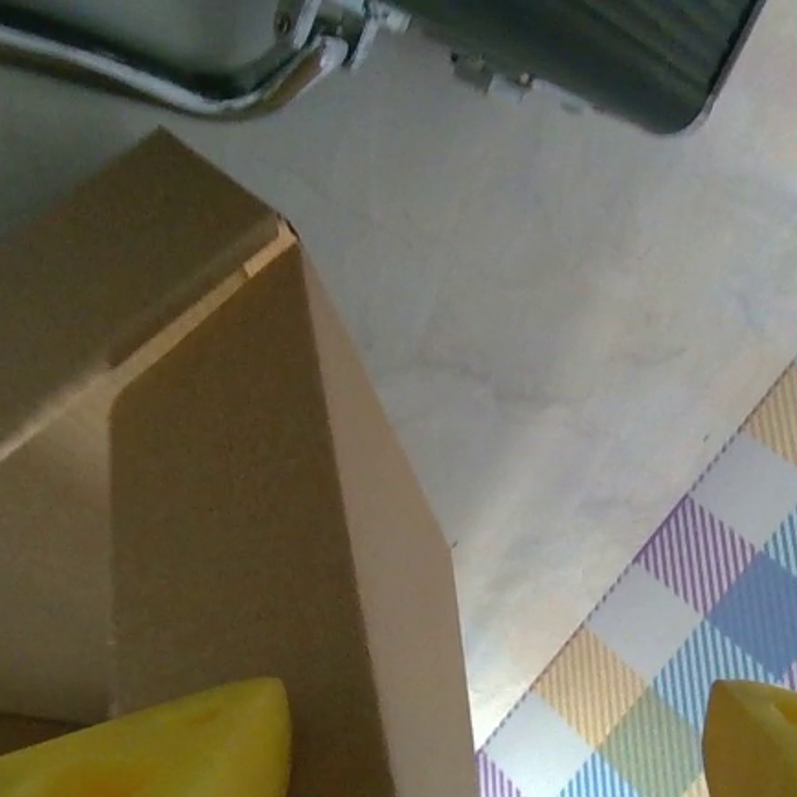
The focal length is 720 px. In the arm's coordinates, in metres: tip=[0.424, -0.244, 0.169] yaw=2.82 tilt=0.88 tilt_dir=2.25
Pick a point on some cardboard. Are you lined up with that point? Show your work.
Cardboard: pixel (169, 504)
Going straight down, the gripper lands at: (385, 606)
Gap right in the picture ≈ -0.013 m
Gap up in the picture ≈ 0.004 m
Picture right, in the arm's axes = (cos(yaw), sin(yaw)) = (cos(2.82), sin(2.82)) = (-0.949, 0.316)
Picture up, in the arm's axes = (-sin(yaw), cos(yaw)) = (-0.316, -0.949)
Move = gap right × picture right + gap up × picture up = -0.013 × (-0.949, 0.316) + 0.004 × (-0.316, -0.949) = (0.011, -0.008) m
New position = tip + move = (0.424, -0.244) + (0.011, -0.008) = (0.435, -0.252) m
Length of the move = √(0.011² + (-0.008)²) = 0.014 m
Lined up (within 0.02 m)? 0.014 < 0.02, so yes
